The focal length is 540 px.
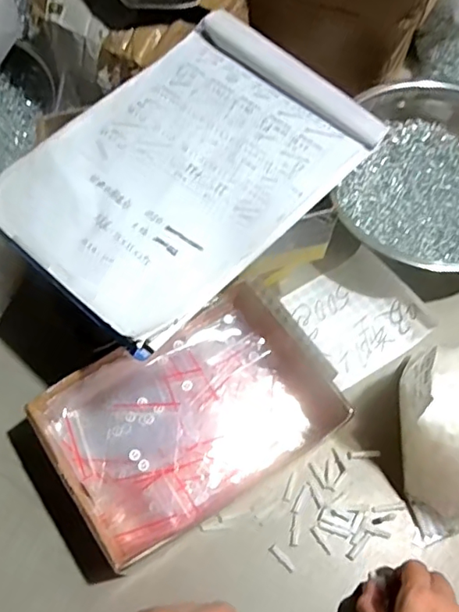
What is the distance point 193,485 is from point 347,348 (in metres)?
0.231

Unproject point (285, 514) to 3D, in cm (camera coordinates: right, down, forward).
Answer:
(5.3, 20.2, 49.9)

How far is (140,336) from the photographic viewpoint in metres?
0.406

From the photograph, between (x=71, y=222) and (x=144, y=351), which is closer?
(x=144, y=351)

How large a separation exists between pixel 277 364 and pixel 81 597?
0.953ft

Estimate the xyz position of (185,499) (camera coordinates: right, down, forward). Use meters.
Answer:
(-0.040, 0.176, 0.462)

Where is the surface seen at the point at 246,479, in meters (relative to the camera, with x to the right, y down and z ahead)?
(0.015, 0.163, 0.483)

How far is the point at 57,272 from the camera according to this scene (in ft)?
1.451

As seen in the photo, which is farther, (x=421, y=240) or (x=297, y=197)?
(x=421, y=240)

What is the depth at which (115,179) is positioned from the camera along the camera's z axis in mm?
489

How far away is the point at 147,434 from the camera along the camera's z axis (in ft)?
1.583

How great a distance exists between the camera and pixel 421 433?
478 millimetres

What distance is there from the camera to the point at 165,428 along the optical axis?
0.483 m

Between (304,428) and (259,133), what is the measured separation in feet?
0.899

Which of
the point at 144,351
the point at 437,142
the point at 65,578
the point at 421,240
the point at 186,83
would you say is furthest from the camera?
the point at 437,142

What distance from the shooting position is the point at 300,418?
1.707 feet

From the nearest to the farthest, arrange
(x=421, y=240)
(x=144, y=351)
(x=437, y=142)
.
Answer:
(x=144, y=351), (x=421, y=240), (x=437, y=142)

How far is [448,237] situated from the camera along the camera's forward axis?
642 mm

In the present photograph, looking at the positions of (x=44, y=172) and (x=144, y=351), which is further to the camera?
(x=44, y=172)

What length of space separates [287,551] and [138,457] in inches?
6.54

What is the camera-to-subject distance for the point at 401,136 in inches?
27.51

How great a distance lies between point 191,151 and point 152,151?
1.39 inches

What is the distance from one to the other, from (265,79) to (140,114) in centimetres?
12.3
